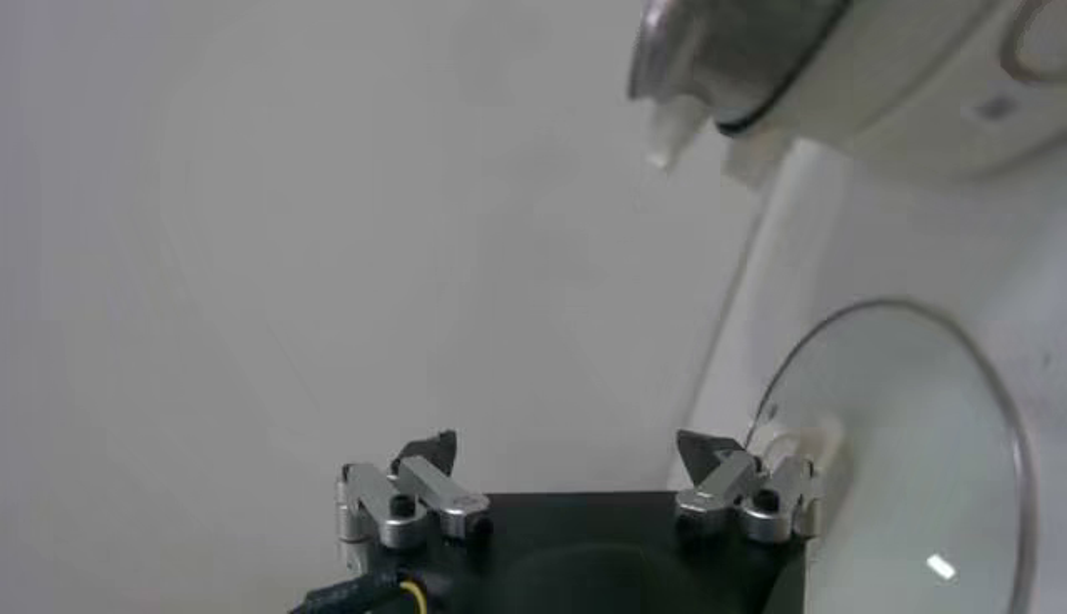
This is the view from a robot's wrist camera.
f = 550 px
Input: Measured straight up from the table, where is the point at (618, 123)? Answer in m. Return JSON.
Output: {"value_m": 0.199}
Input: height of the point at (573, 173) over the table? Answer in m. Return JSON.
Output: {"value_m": 0.234}
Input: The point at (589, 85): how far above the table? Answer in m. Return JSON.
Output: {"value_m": 0.245}
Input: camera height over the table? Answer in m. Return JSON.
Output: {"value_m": 0.254}
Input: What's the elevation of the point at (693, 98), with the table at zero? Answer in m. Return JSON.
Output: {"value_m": 0.187}
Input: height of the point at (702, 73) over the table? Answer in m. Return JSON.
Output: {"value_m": 0.191}
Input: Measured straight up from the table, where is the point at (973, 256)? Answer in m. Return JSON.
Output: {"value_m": 0.000}
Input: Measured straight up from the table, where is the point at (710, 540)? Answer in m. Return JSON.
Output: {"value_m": 0.196}
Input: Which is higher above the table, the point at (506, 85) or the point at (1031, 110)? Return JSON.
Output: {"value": "point at (506, 85)"}
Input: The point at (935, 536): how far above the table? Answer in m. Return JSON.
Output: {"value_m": 0.000}
